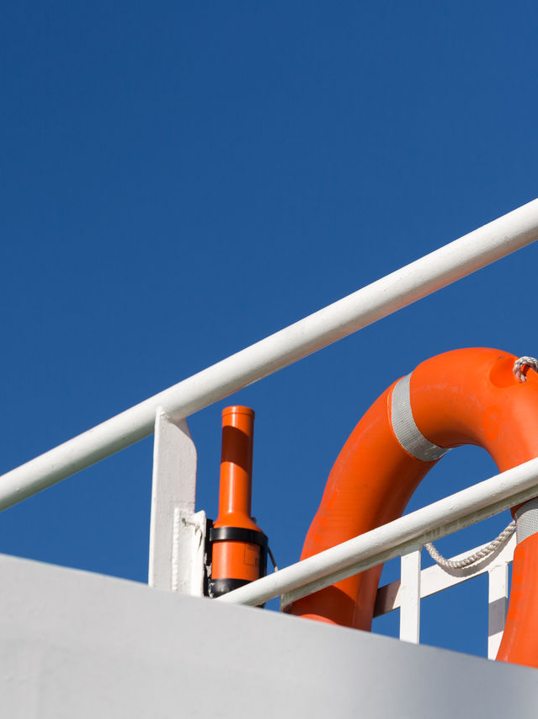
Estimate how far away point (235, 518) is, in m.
7.073
